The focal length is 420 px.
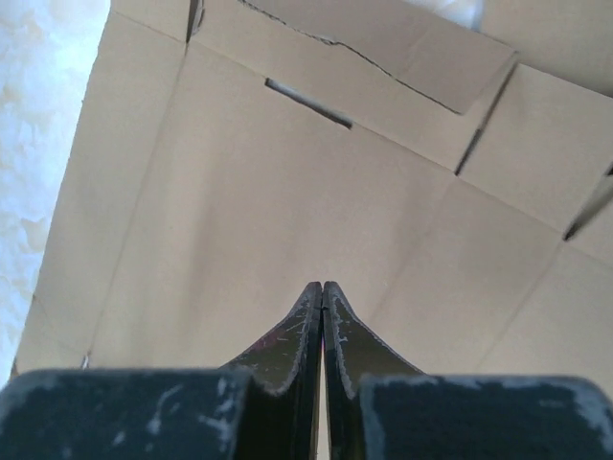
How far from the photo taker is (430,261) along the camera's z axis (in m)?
0.226

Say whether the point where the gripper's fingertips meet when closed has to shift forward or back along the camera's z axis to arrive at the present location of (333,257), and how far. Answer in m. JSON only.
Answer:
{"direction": "forward", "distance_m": 0.099}

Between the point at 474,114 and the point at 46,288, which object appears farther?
the point at 46,288

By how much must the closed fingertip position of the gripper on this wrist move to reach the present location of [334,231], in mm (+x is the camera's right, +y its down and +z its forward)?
(11, -21, 97)

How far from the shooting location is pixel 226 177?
0.270 meters

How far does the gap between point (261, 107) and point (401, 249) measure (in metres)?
0.119

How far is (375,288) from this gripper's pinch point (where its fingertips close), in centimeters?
9.8

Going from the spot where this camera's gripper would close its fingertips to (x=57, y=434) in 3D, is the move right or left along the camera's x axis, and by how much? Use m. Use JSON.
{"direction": "left", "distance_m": 0.025}

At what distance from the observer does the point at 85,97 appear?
30.7cm

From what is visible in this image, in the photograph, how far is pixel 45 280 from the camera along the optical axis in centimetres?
34.9

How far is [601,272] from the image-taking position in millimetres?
193

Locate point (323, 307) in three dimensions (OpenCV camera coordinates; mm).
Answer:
(5, 22, 116)

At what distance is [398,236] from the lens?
0.757 feet

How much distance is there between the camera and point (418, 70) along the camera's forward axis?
215 millimetres

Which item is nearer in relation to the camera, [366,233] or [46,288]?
[366,233]

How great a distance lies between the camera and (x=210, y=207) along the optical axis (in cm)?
27.7

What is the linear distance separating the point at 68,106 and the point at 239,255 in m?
0.174

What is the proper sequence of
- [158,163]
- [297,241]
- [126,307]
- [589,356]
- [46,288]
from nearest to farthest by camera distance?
[589,356], [297,241], [158,163], [126,307], [46,288]

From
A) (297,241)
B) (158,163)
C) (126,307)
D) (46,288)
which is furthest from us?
(46,288)

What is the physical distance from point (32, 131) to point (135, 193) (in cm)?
10.9

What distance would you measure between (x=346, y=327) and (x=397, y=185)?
0.144 meters

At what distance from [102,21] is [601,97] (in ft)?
1.010

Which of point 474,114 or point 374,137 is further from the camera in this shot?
point 374,137

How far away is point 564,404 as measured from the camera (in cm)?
3.1

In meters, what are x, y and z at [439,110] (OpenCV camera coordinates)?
(0.070, -0.063, 0.214)

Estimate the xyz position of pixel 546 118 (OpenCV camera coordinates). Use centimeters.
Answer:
(11.7, -5.4, 19.3)

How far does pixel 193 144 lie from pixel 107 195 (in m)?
0.085
